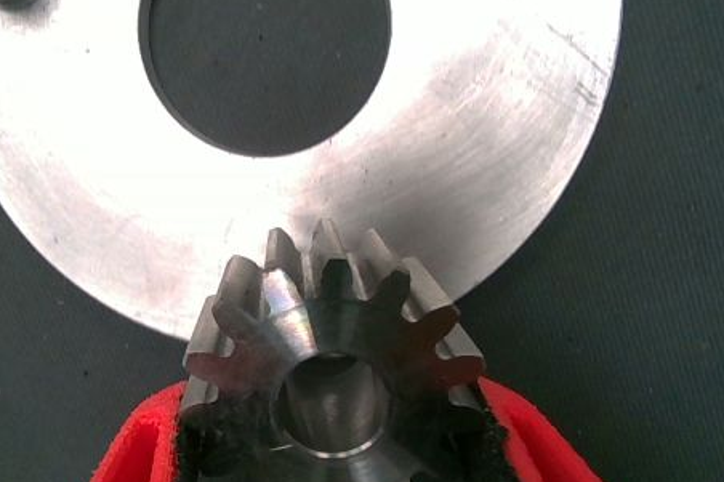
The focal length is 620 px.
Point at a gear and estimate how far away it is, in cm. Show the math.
Pixel: (292, 402)
Edges: (225, 455), (447, 298)
Size in pixels = √((447 − 225)² + (455 − 298)²) = 272 px
Physical size ≈ 3.7 cm
Distance = focal length × physical size ÷ size in pixels = 620 × 3.7 ÷ 272 = 8.4 cm
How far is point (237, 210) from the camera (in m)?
0.131
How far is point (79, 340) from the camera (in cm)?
14.6
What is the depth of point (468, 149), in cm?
12.5
